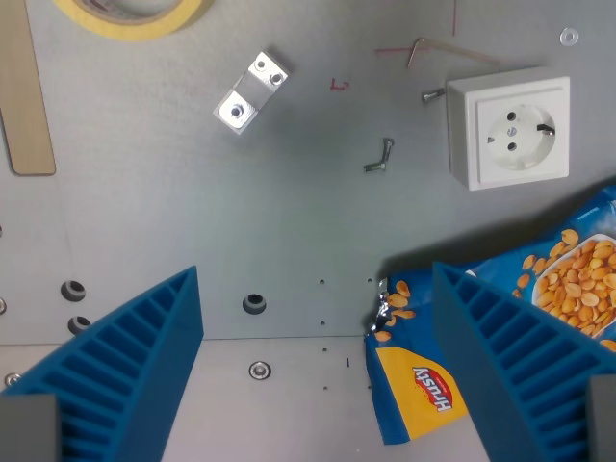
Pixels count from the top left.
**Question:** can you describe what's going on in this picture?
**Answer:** a gripper's two blue fingers are over a grey metal surface with holes in it, with a paler surface along the bottom. scattered around are a white power socket, a blue snack bag, a roll of tape, a wooden strip, a small metal bracket and a few bits of hardware. nothing seems to be held right now.

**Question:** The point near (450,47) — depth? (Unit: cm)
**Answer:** about 37.0 centimetres

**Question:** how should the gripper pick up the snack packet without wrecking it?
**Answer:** pinch it gently by a sealed edge so the bag doesn't burst and the contents don't get crushed.

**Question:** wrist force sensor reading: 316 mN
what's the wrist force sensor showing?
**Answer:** it's showing 316 mN.

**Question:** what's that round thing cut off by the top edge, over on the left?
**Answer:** it looks like a roll of yellowish tape.

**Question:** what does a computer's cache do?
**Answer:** it keeps often-used data somewhere quick to reach so the computer doesn't have to fetch it from slower storage each time.

